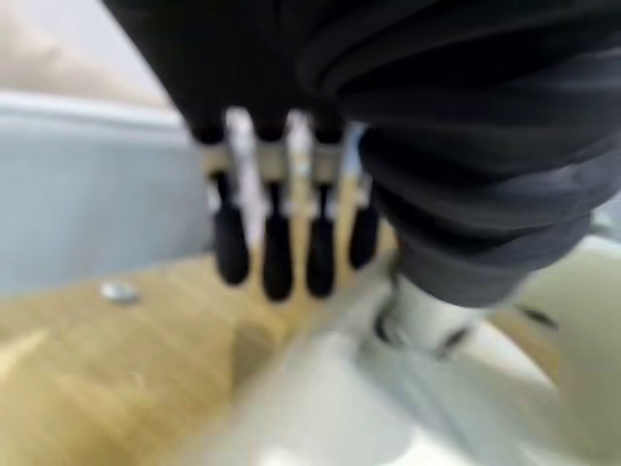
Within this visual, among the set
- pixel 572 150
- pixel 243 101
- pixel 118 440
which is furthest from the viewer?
pixel 118 440

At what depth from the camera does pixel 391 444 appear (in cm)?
10.6

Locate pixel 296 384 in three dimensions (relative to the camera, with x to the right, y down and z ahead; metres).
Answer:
(-0.008, 0.049, 0.111)

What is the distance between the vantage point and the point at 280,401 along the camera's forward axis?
10.6 cm

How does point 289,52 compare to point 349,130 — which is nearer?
point 289,52

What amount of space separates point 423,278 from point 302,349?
2.24 inches

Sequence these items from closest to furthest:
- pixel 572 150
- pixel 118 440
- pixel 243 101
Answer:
pixel 572 150
pixel 243 101
pixel 118 440

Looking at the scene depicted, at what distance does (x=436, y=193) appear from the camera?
0.08m

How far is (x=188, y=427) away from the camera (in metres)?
0.15

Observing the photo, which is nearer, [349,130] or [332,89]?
[332,89]

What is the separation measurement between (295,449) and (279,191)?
0.10 metres

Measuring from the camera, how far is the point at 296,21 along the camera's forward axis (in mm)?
59

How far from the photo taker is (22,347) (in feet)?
0.50

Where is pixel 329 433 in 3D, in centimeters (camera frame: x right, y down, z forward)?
(0.4, 5.8, 9.7)

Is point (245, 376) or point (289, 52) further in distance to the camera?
point (245, 376)

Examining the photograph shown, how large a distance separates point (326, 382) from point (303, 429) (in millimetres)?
19

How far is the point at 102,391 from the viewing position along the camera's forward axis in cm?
15.0

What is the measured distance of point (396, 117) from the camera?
2.77 inches

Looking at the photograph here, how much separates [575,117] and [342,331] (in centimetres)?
10.0

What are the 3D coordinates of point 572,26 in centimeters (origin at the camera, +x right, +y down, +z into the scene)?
(4.4, -3.9, 5.2)

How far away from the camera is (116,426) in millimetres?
138

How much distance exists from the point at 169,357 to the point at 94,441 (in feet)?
0.17
